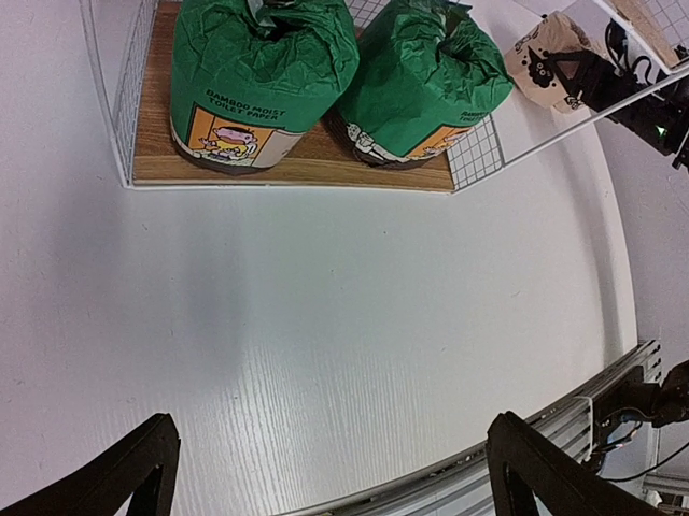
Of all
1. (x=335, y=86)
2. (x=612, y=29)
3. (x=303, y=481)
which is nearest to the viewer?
(x=335, y=86)

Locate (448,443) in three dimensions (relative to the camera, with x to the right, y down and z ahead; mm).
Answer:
(109, 184, 308)

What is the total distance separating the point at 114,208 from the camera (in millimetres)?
234

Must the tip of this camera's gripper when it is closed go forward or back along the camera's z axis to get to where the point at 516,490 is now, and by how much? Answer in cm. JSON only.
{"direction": "back", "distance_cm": 1.7}

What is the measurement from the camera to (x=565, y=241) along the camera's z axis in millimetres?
440

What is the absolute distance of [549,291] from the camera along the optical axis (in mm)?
404

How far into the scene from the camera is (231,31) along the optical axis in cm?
15.3

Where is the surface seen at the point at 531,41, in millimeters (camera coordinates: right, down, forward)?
(281, -301, 412)

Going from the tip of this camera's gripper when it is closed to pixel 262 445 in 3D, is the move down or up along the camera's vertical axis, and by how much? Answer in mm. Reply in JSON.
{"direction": "down", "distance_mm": 92}

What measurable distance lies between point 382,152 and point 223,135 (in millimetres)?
126

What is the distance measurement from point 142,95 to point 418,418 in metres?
0.359

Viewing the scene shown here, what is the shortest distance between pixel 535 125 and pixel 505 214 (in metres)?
0.191

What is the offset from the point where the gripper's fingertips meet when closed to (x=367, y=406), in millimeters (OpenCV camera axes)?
(28, 75, 190)

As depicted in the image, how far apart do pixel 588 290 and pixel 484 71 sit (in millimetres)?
394

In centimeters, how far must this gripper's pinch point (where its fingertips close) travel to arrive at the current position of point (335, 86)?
16.2

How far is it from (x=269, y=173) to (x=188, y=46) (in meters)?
0.130

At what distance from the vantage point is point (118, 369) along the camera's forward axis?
0.709 ft

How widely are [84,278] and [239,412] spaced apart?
0.147m

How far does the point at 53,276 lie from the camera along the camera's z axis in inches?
8.16

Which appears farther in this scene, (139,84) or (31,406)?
(139,84)

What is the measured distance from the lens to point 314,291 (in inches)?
11.19

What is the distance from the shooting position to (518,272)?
384 mm

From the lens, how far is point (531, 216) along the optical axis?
0.414 meters

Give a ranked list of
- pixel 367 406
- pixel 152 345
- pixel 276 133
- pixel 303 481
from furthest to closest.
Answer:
pixel 367 406, pixel 303 481, pixel 152 345, pixel 276 133

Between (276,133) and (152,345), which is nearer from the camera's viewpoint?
(276,133)

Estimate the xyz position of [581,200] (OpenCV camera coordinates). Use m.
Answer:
(0.390, -0.081, 0.483)

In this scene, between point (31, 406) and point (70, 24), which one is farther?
point (70, 24)
